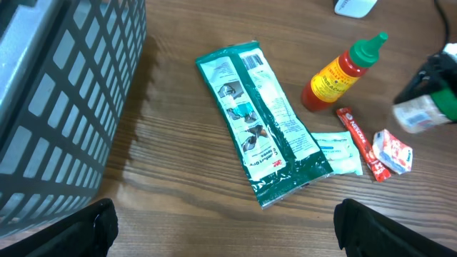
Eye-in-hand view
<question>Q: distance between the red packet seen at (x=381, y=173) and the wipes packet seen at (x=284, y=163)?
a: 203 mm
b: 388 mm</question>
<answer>a</answer>
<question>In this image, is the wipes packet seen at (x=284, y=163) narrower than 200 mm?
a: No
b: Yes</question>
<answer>b</answer>
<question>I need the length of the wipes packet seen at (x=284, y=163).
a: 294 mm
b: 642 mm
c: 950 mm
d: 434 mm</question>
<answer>a</answer>
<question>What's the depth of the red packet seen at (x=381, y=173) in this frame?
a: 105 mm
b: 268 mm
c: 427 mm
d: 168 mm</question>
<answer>c</answer>
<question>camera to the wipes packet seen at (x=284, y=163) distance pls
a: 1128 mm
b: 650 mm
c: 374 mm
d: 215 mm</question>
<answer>c</answer>
